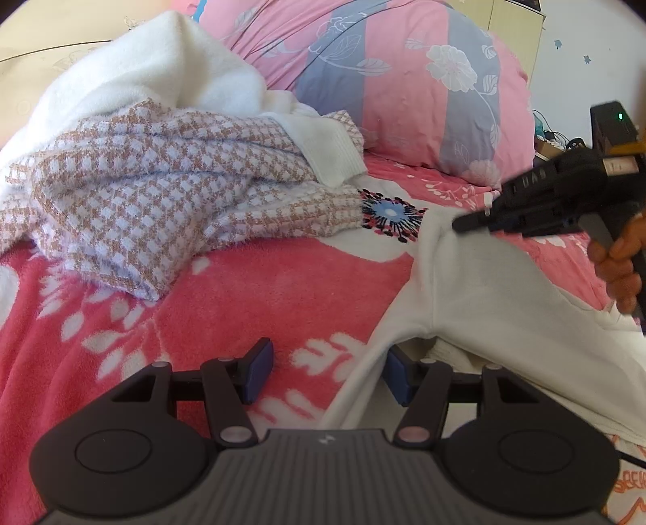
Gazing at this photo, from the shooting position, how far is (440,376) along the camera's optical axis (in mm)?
88

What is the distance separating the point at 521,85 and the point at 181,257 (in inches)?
30.45

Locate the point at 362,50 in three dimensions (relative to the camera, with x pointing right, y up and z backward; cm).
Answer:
(6.8, 40.4, -42.4)

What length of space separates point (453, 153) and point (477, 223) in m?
0.434

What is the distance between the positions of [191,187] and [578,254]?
2.264 feet

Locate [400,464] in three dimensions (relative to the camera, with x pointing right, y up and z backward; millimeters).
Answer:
(15, -38, -51)

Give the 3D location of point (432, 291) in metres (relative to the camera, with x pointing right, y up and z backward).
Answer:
(0.071, -0.010, -0.191)

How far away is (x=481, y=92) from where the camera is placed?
473mm

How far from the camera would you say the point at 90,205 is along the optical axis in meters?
0.140

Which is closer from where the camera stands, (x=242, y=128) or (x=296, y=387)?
(x=296, y=387)

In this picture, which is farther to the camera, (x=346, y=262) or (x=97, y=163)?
(x=346, y=262)

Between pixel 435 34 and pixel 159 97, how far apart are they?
553 millimetres

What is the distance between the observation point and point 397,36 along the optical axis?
416 mm

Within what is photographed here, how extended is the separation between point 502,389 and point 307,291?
0.473ft

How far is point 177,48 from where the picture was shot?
0.607ft

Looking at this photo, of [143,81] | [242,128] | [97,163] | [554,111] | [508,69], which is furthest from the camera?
[554,111]

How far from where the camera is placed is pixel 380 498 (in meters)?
0.042

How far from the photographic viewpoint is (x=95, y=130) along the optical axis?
13.5cm

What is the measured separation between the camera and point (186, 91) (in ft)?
0.727

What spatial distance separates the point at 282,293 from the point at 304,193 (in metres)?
0.112

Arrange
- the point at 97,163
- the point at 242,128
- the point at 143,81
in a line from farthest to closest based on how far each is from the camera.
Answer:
the point at 242,128 → the point at 143,81 → the point at 97,163

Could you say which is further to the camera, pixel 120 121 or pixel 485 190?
pixel 485 190

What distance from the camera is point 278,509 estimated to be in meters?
0.040
